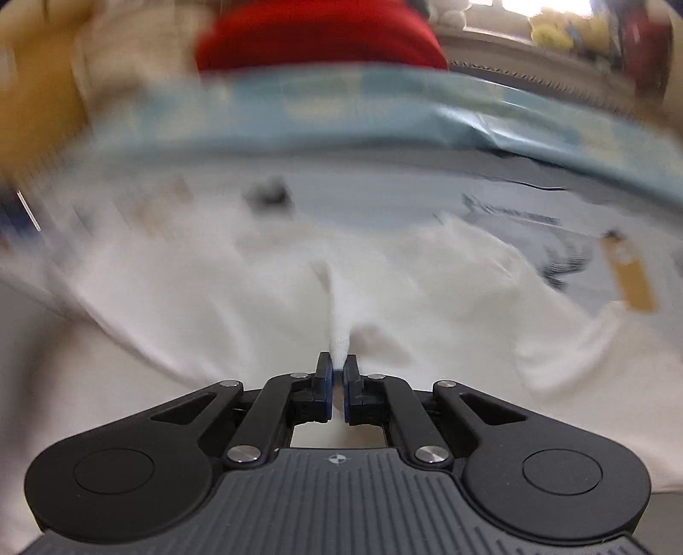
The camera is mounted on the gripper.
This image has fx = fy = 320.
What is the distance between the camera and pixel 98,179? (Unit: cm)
About 53.5 centimeters.

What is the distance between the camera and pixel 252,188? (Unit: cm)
About 41.4 centimeters.

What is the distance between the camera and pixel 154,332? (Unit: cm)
About 26.8 centimeters.

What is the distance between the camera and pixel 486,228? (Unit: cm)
About 32.5 centimeters.

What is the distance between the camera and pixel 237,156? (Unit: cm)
About 48.5 centimeters.

